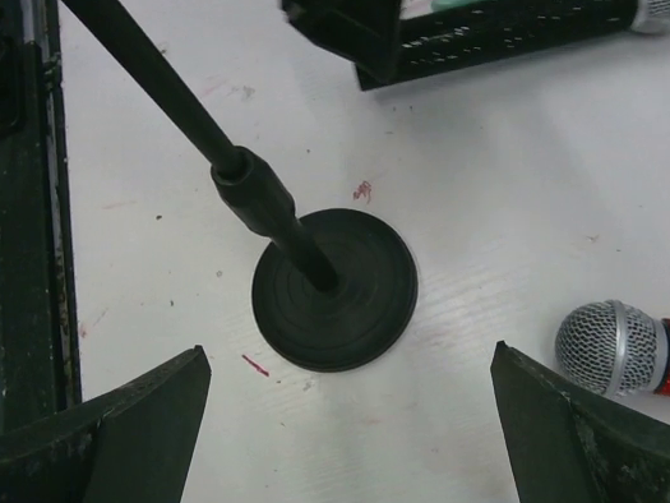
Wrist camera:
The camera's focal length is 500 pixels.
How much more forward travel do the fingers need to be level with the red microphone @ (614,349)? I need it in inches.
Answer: 2.0 inches in the pointing direction.
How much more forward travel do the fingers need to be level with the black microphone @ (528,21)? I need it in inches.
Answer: 10.1 inches in the pointing direction.
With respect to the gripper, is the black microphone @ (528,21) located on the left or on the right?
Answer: The answer is right.
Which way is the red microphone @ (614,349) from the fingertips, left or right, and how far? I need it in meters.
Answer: 0.123 meters to the right, roughly.
